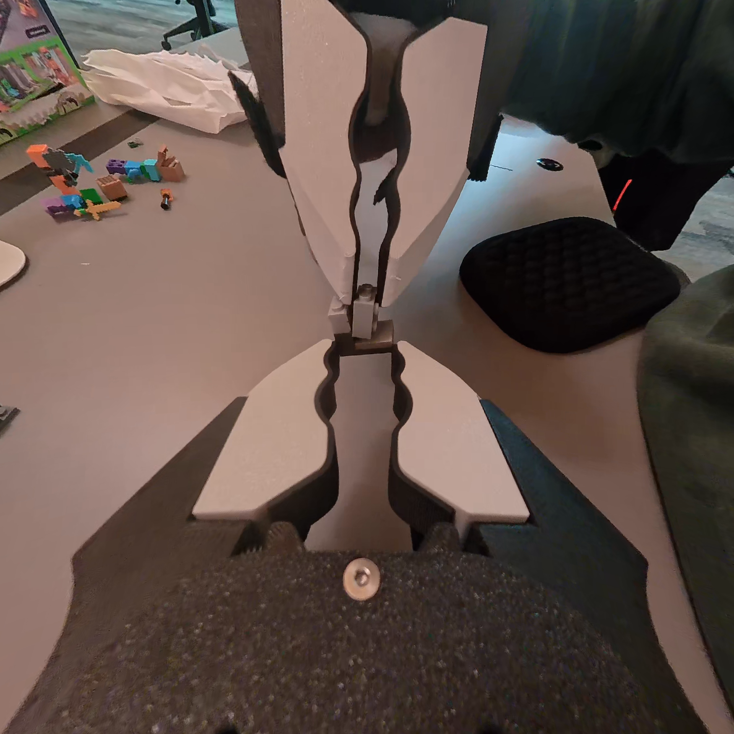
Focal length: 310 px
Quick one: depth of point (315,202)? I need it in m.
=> Approx. 0.104 m
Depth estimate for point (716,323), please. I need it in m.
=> Approx. 0.200 m
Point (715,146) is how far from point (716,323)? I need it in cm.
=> Approx. 13.4 cm
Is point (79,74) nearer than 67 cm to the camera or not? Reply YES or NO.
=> YES
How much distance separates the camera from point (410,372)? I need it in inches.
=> Approx. 4.1 in
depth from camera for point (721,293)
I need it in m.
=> Approx. 0.232 m
